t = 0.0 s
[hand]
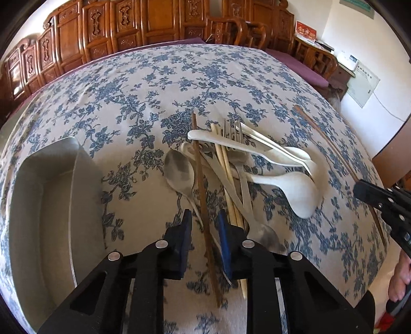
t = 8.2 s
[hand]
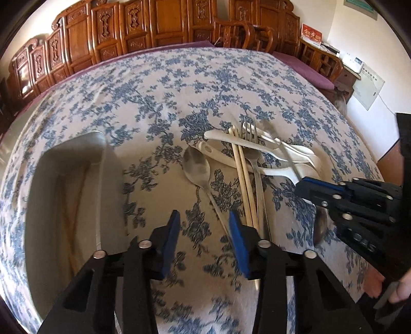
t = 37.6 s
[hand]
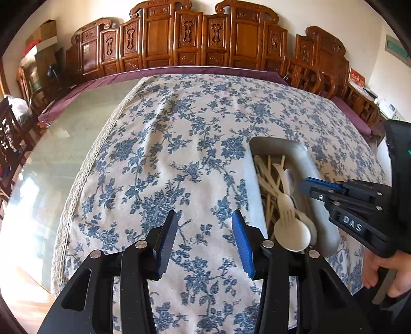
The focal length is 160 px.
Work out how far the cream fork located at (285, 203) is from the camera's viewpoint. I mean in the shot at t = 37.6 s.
It's roughly 20.5 centimeters from the lens.

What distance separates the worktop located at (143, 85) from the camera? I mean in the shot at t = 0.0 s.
Its depth is about 25.2 centimeters.

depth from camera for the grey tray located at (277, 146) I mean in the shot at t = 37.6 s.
Depth: 27.1 centimeters.

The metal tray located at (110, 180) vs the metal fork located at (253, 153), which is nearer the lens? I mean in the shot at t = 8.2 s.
The closer one is the metal tray.

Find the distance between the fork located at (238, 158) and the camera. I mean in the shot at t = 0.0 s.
The depth is 17.9 centimeters.

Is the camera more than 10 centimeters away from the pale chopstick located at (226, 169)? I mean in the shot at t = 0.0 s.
Yes.

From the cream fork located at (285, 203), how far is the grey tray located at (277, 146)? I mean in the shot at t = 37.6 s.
Around 11.6 centimeters.

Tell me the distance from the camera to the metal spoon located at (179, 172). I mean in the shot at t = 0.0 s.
I'd say 16.5 centimeters.

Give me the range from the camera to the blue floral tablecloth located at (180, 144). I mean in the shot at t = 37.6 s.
Around 31.2 centimeters.

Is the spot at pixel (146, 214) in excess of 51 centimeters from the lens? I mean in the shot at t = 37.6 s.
No.

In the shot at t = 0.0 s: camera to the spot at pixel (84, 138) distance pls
About 18.0 centimeters from the camera.

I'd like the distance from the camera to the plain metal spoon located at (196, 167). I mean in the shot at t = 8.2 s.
18.3 centimeters.

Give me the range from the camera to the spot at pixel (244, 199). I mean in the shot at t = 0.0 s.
About 15.0 centimeters from the camera.

